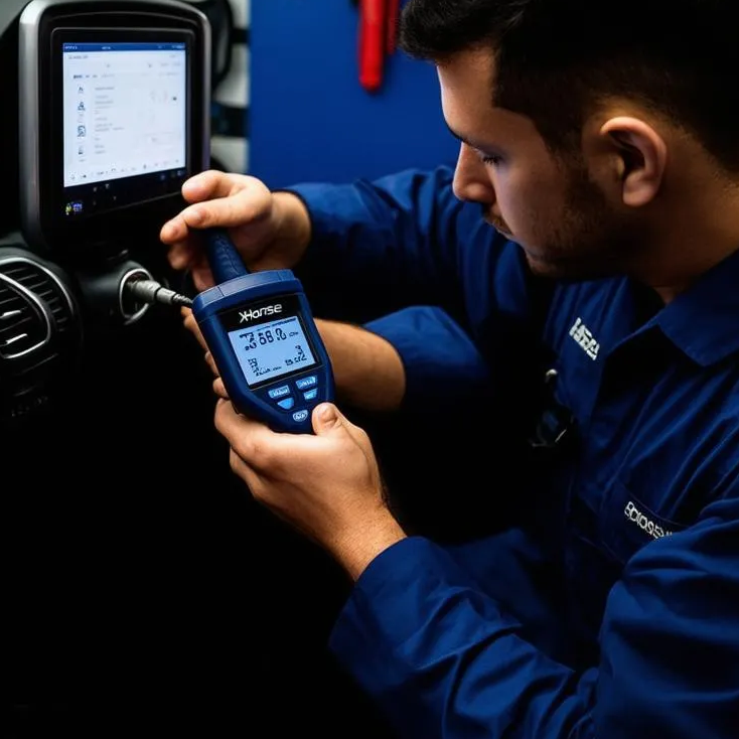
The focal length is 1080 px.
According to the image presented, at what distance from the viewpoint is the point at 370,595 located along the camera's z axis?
0.79 metres

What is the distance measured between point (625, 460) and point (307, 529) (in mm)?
266

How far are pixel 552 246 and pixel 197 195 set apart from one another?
0.36 metres

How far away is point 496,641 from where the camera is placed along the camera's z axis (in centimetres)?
77

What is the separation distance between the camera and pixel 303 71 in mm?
2504

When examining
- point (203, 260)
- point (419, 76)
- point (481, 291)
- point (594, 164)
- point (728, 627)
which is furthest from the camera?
point (419, 76)

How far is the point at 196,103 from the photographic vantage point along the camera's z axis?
117 centimetres

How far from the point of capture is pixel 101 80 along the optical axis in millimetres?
1011

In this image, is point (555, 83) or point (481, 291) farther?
point (481, 291)

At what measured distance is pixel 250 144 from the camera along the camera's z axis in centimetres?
260

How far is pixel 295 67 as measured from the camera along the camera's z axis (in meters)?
2.50

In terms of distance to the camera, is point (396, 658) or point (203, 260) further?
point (203, 260)

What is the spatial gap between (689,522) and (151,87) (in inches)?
26.5

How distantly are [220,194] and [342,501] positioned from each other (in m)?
0.40

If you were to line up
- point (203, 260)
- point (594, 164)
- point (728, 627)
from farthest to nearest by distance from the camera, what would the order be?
1. point (203, 260)
2. point (594, 164)
3. point (728, 627)

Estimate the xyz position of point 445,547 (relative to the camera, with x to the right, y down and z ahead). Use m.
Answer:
(0.09, 0.21, 1.29)

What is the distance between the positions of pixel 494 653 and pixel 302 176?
1937mm

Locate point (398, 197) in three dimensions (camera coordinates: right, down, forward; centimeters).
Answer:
(4, -21, 132)

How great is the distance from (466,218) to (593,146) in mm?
495

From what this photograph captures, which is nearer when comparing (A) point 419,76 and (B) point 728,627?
(B) point 728,627

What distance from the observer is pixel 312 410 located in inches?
33.5

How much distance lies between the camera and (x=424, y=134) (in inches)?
95.4

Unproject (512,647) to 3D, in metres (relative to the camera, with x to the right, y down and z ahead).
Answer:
(0.10, 0.20, 0.77)
